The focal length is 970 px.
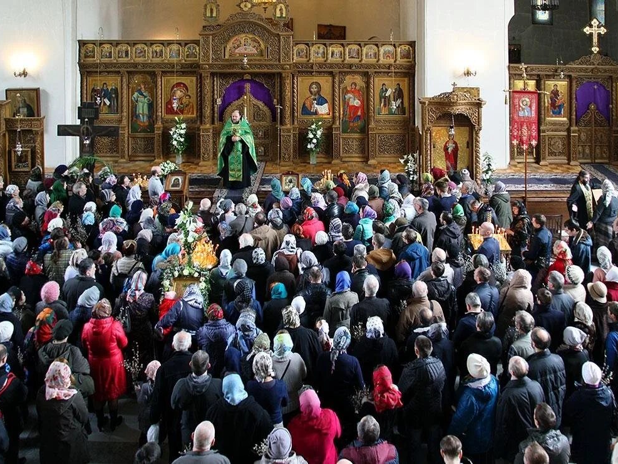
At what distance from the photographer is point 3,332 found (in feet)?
31.8

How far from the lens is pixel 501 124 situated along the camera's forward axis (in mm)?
24541

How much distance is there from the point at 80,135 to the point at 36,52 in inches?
156

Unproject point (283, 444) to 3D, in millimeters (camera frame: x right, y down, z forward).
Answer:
(-192, 1625, 7475)

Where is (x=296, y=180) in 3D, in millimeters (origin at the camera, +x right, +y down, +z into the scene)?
(-261, -1077, 20317)

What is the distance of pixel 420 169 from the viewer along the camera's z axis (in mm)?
22831

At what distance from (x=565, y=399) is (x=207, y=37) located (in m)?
17.4

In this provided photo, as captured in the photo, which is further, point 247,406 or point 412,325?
point 412,325

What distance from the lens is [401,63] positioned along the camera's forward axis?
987 inches

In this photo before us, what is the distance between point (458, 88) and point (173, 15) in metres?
9.74

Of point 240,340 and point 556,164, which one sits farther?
point 556,164

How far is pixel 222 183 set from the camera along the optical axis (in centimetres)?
2199

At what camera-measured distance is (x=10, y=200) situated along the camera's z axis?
16.0 m

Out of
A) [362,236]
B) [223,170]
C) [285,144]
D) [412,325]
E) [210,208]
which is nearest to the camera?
[412,325]

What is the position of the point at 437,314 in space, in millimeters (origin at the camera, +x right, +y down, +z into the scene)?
(1352, 867, 10251)

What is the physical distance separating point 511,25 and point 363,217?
16.8 meters

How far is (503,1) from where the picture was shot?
24.4 meters

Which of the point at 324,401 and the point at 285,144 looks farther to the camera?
the point at 285,144

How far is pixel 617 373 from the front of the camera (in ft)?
33.0

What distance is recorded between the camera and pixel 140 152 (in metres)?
25.5

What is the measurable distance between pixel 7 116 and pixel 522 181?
12184 mm

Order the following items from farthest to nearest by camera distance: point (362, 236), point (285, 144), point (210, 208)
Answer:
point (285, 144)
point (210, 208)
point (362, 236)

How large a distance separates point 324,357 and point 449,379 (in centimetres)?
133
